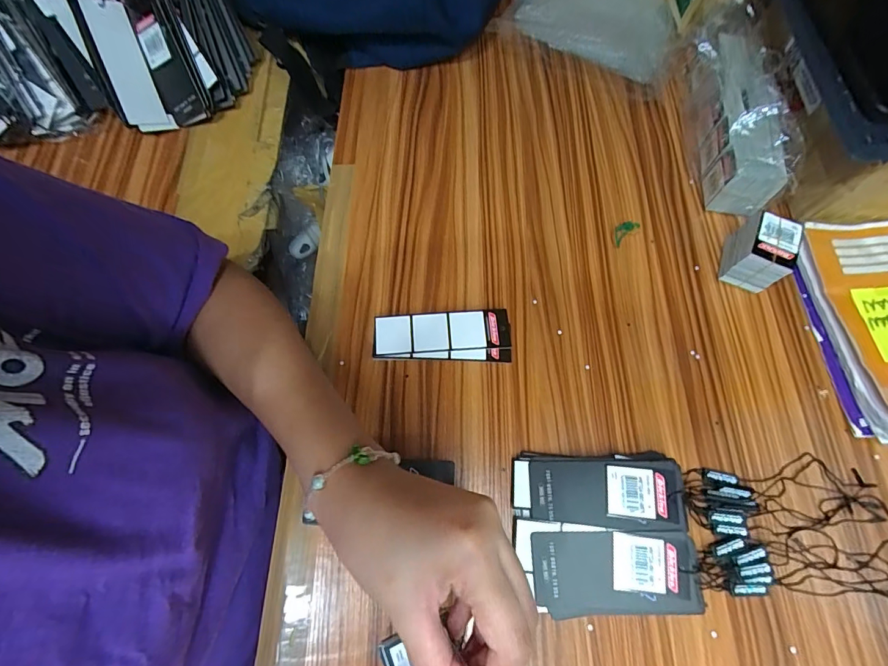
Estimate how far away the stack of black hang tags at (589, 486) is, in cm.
32.2
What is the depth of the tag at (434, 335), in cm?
37.0
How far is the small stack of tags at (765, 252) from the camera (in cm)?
38.7
